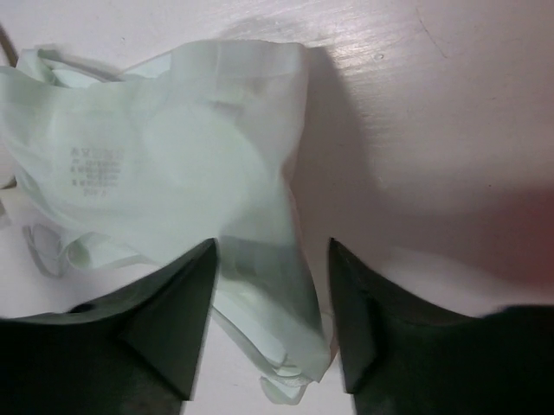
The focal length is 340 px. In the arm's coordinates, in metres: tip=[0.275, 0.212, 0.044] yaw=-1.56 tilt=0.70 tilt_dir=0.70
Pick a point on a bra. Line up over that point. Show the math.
Bra: pixel (173, 173)
Spot straight below the gripper: (271, 247)
Offset right in the image ≈ -0.059 m
Offset up in the image ≈ 0.026 m
Image right, in the arm's axes = (cos(yaw), sin(yaw)) = (cos(-1.56), sin(-1.56)) = (0.011, -1.000)
Image up, in the arm's axes = (-sin(yaw), cos(yaw)) = (1.000, 0.011)
Move = offset right × image right + offset up × image up = -0.059 × (0.011, -1.000) + 0.026 × (1.000, 0.011) = (0.025, 0.059) m
Target = tip + move = (0.275, 0.212) + (0.025, 0.059) = (0.300, 0.271) m
Distance to move = √(0.025² + 0.059²) = 0.064 m
Lined up to begin with (within 0.02 m)? 0.064 ≥ 0.02, so no
